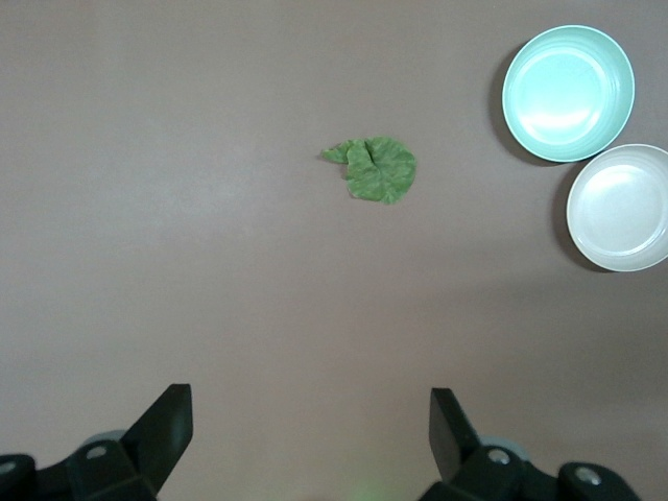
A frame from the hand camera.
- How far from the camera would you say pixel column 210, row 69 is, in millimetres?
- Close to 630mm.
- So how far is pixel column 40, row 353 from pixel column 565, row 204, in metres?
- 0.913m or so.
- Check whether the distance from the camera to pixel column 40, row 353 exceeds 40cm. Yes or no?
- yes
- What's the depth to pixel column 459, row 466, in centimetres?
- It's roughly 11.3cm from the lens.
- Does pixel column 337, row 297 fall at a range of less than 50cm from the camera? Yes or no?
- no
